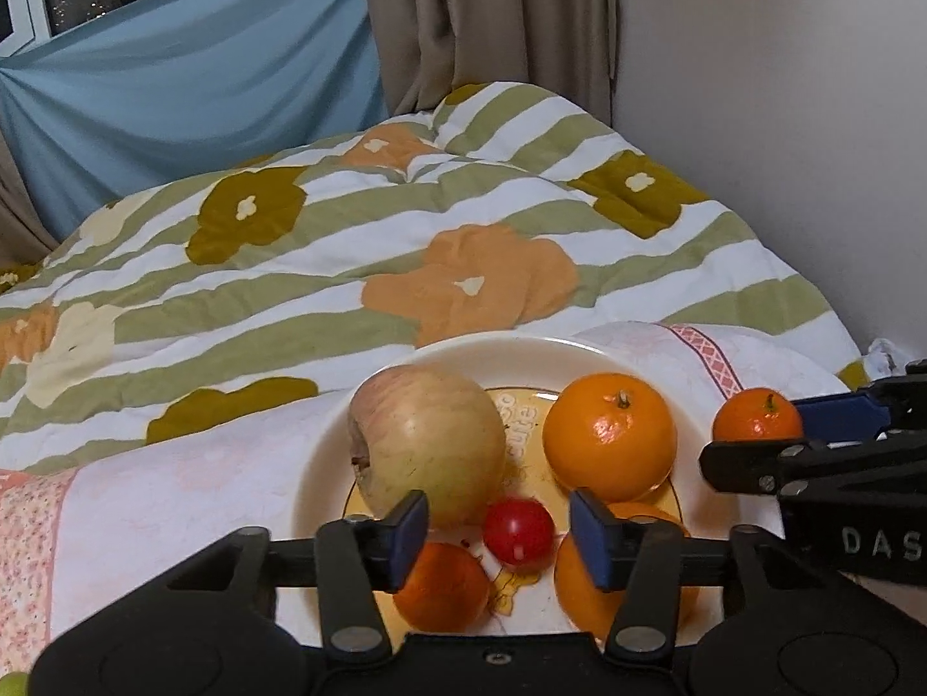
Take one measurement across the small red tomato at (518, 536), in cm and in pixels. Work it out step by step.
True span: about 3.2 cm
Endpoints: (512, 572), (526, 498)
Apparent span = sqrt((526 - 512)^2 + (572 - 498)^2) = 75 px
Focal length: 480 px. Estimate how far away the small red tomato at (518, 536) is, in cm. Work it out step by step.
Depth = focal length * true span / apparent span = 480 * 3.2 / 75 = 20.5 cm
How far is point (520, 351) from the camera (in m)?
0.259
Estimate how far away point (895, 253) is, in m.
0.567
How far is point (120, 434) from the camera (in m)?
0.507
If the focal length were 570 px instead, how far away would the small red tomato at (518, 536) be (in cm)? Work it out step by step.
Depth = focal length * true span / apparent span = 570 * 3.2 / 75 = 24.3 cm
